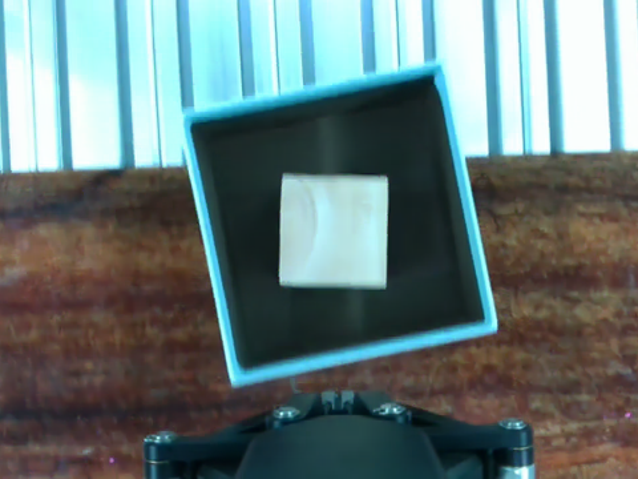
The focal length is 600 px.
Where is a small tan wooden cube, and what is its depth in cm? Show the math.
Location: (332, 230)
Edges: (332, 286), (334, 174)
Apparent size = √((334 - 332)² + (286 - 174)²) = 112 px
Real size ≈ 6.2 cm
Depth = focal length × real size / apparent size = 600 × 6.2 / 112 = 33.2 cm
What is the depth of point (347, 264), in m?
0.331
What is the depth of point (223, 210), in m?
0.385
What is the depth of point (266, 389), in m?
0.393
